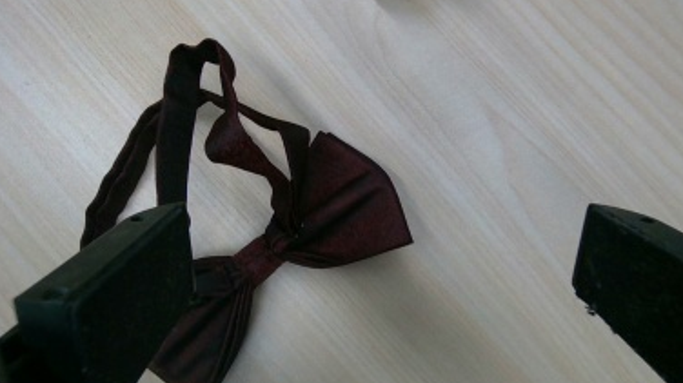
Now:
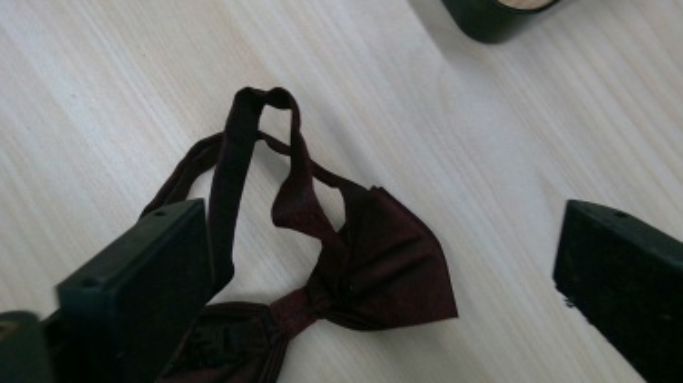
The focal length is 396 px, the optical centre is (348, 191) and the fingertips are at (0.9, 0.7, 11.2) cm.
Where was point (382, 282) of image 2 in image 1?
[337, 219]
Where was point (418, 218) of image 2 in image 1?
[368, 158]
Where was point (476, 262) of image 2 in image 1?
[431, 194]
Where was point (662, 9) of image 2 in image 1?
out of view
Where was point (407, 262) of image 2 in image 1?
[358, 196]
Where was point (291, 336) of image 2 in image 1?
[257, 282]
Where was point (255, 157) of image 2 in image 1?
[202, 115]
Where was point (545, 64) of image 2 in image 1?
out of view
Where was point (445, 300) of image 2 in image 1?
[398, 227]
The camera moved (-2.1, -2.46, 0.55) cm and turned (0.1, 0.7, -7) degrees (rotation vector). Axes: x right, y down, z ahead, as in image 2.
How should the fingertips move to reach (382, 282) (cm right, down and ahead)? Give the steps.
Same point in image 1: (337, 219)
Lens distortion: small
Corrected for the turn = (337, 219) rotated by (-0.1, -0.7, 7) degrees = (329, 218)
Shift in y = 218 - 282 = -64 px
Pixels from centre = 218 - 191 = 27 px
Depth = (focal length * move down - pixels from centre * move ahead) / shift = (396 * (-2.46) - 27 * 0.55) / (-64) = (-974.16 - 14.85) / (-64) = -989.01 / (-64) = 15.5 cm
Right of the camera = (x - centre x) * depth / focal length = (382 - 348) * 15.5 / 396 = 1.3 cm
Down from the camera = (y - centre y) * depth / focal length = (282 - 191) * 15.5 / 396 = 3.6 cm
Offset = (right, down, depth) - fingertips = (1.3, 3.6, 15.5) - (0.9, 0.7, 11.2) = (0.4, 2.9, 4.3) cm
Between the fingers? no
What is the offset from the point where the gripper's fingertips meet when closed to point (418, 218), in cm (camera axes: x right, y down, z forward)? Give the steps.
Same point in image 1: (368, 158)
Lens distortion: small
Corrected for the turn = (368, 158) rotated by (-0.1, -0.7, 7) degrees = (367, 161)
Shift in y = 161 - 218 = -57 px
Pixels from centre = 161 - 191 = -30 px
Depth = (focal length * move down - pixels from centre * move ahead) / shift = (396 * (-2.46) - (-30) * 0.55) / (-57) = (-974.16 - (-16.5)) / (-57) = -957.66 / (-57) = 16.8 cm
Right of the camera = (x - centre x) * depth / focal length = (418 - 348) * 16.8 / 396 = 3.0 cm
Down from the camera = (y - centre y) * depth / focal length = (218 - 191) * 16.8 / 396 = 1.1 cm
Offset = (right, down, depth) - fingertips = (3.0, 1.1, 16.8) - (0.9, 0.7, 11.2) = (2.1, 0.4, 5.6) cm
Between the fingers? no
